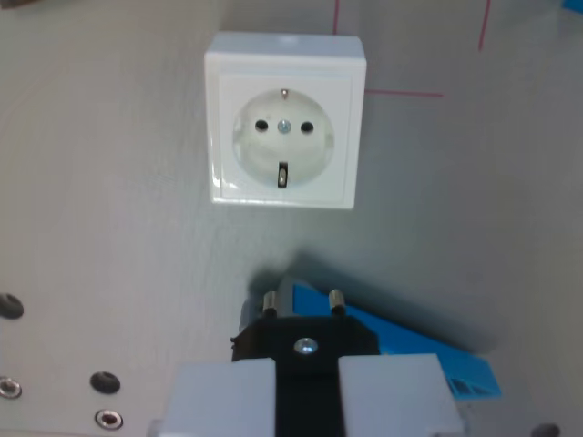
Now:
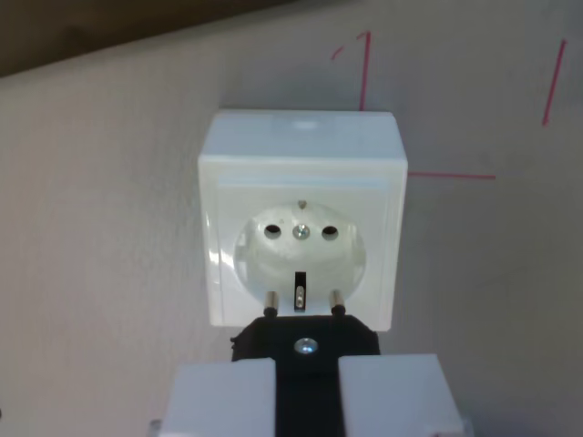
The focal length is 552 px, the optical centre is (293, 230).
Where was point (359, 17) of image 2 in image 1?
out of view
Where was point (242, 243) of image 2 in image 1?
[238, 127]
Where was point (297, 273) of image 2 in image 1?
[280, 163]
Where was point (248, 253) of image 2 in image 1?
[242, 140]
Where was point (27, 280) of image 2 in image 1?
[53, 183]
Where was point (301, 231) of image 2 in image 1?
[284, 126]
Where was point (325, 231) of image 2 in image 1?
[303, 127]
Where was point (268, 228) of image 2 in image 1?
[258, 124]
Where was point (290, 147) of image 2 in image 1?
[276, 49]
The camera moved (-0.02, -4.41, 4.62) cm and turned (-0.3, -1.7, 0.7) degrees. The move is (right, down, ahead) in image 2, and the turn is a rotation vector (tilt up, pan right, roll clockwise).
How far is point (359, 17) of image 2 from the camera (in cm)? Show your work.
Match in image 1: out of view, so can't triangulate
Estimated depth: about 18.1 cm
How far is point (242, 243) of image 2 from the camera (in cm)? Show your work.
Match in image 1: (238, 127)
Lens distortion: small
Without the rotation = (238, 127) rotated by (0.3, 1.7, -0.7) degrees = (253, 125)
Parallax in y = 125 - 243 = -118 px
Pixels from centre = 125 - 230 = -105 px
Depth = (focal length * move down - pixels from centre * move ahead) / parallax = (552 * (-4.41) - (-105) * 4.62) / (-118) = (-2434.32 - (-485.1)) / (-118) = -1949.22 / (-118) = 16.5 cm
